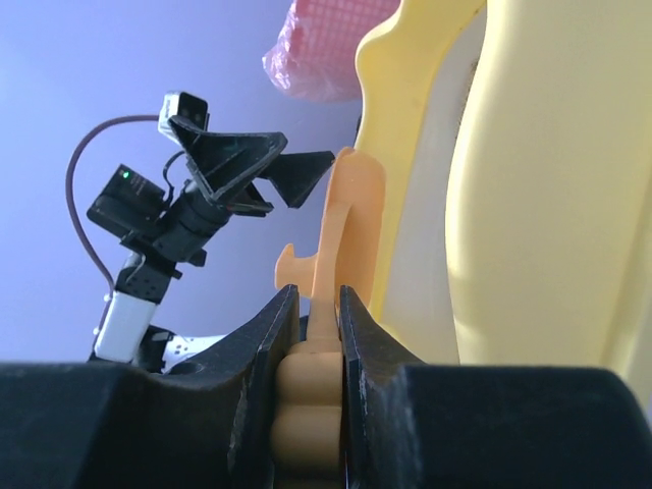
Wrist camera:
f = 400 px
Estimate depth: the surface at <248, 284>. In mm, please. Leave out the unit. 906
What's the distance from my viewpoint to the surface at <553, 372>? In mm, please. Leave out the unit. 33
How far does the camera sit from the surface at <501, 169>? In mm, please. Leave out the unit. 137
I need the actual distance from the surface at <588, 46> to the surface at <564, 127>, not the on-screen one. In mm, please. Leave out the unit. 27
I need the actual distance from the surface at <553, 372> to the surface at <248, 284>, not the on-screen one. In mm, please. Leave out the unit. 903
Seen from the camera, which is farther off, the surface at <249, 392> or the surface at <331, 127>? surface at <331, 127>
